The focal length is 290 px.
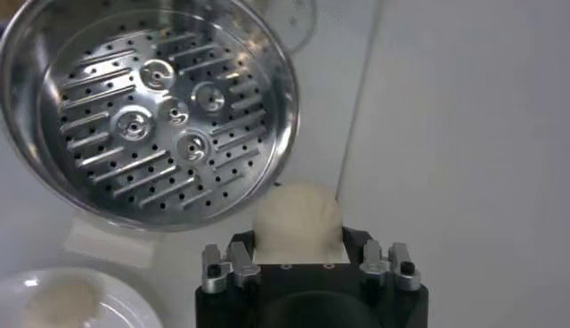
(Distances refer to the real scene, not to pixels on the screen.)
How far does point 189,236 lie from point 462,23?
925 millimetres

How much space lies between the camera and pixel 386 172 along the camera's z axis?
0.64 meters

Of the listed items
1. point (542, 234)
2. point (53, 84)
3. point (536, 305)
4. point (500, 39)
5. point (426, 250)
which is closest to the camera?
point (53, 84)

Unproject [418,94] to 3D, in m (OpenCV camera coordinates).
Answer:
(0.324, -0.184, 0.722)

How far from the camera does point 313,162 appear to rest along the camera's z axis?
1.957 ft

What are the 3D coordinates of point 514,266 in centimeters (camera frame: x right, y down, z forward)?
(56.2, 24.1, 71.8)

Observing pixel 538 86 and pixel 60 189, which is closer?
pixel 60 189

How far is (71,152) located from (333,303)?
34.0 centimetres

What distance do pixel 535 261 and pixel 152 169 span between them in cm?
92.4

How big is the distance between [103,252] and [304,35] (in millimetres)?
558

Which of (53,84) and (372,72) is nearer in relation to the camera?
(53,84)

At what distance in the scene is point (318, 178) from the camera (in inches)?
23.40

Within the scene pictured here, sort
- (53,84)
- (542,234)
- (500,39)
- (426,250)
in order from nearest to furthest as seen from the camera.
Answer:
1. (53,84)
2. (426,250)
3. (542,234)
4. (500,39)

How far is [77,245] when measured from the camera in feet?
0.92

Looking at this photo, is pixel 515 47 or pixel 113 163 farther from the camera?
pixel 515 47

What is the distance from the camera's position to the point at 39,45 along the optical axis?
0.30m

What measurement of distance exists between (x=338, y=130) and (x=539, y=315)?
0.68m

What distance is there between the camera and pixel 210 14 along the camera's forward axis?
15.60 inches

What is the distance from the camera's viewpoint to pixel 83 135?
1.103 feet

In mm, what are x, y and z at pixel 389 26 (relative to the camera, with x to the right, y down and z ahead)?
(253, -353, 720)

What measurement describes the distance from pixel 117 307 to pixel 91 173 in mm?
221

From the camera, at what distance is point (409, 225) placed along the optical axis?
637mm

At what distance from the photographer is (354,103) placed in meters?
0.66
